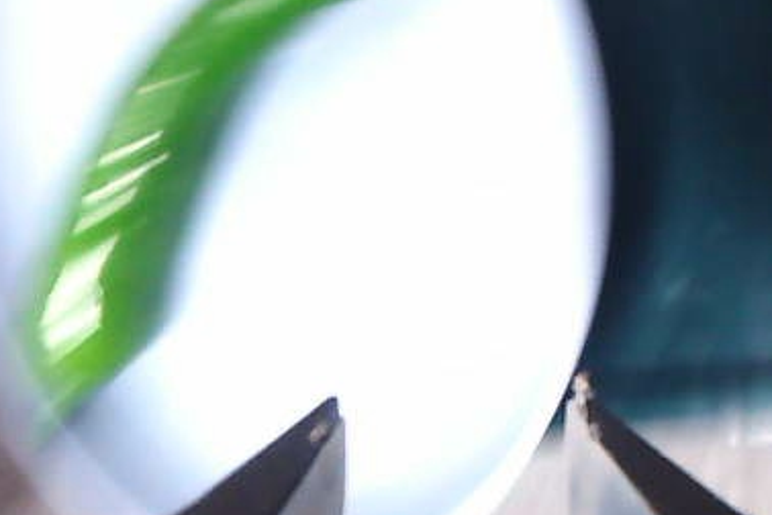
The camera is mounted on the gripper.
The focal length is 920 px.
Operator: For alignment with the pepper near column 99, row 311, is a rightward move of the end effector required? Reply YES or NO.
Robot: NO.
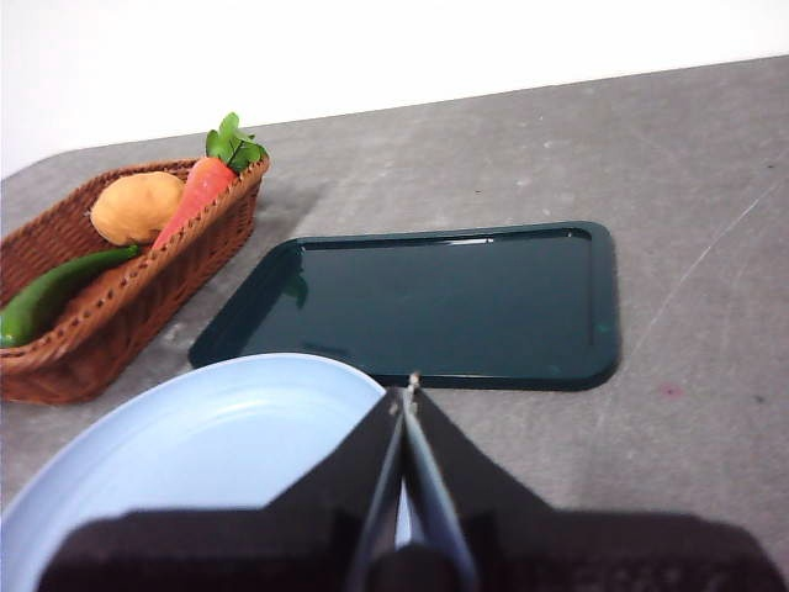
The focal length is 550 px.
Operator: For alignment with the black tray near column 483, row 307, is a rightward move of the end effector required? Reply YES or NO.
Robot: YES.
